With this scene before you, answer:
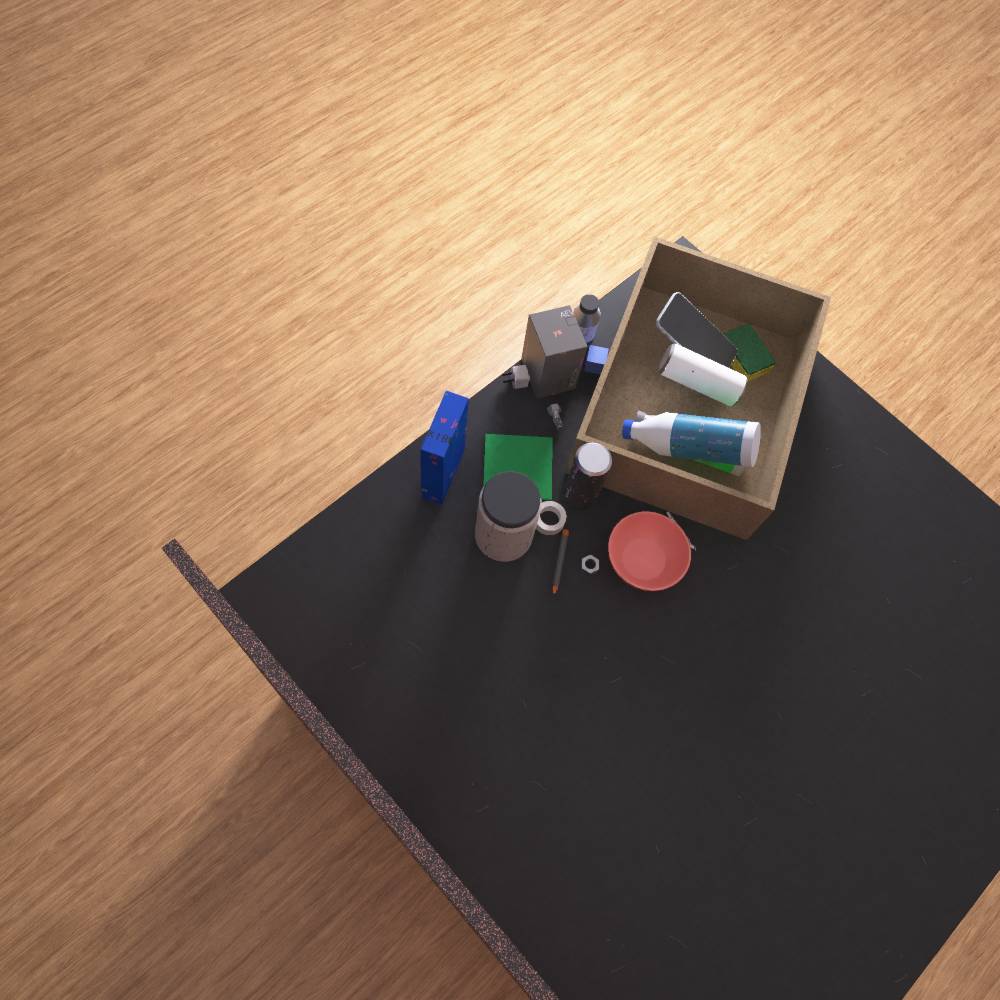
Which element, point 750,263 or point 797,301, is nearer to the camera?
point 797,301

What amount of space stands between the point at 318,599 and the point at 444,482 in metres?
0.25

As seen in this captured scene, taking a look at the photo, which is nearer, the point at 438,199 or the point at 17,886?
the point at 17,886

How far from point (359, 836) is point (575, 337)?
1177mm

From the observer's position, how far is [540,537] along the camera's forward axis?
1.36 meters

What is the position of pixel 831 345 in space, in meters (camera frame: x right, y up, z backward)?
(0.923, 0.430, -2.480)

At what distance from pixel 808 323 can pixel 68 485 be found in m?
1.72

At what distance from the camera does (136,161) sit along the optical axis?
8.405ft

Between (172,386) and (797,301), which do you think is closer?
(797,301)

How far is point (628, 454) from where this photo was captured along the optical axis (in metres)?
1.29

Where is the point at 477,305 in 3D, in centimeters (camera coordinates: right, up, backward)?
(-6.2, 53.5, -244.9)

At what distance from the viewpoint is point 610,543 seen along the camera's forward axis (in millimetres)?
1315

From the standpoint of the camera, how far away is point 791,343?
5.016ft

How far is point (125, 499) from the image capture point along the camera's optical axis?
215.4 cm

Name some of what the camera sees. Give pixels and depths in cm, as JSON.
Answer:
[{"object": "bowl", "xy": [649, 551], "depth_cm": 135.7}]

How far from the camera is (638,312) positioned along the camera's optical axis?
1.53 meters

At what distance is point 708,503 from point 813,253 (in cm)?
159.4

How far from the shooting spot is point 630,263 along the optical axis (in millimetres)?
2543
